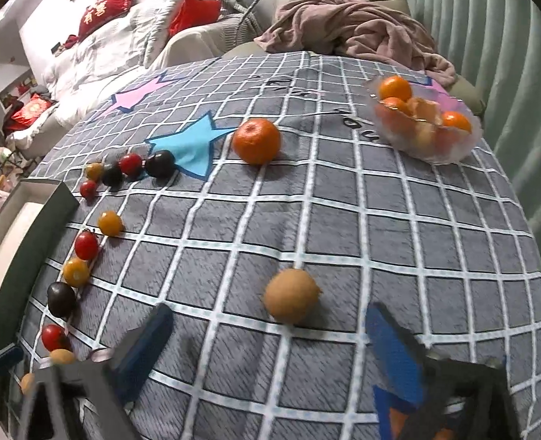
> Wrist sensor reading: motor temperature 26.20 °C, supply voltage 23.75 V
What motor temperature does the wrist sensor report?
26.20 °C
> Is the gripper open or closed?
The gripper is open.
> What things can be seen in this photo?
Fruits, a clear bowl, star shapes, a checked tablecloth, a blanket, a curtain
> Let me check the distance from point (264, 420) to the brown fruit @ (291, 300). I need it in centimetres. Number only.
6.2
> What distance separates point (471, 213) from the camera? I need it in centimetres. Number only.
14.5
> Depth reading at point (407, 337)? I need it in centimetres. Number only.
7.1
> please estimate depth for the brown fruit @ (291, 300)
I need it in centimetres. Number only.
10.1
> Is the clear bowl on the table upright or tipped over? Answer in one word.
Upright
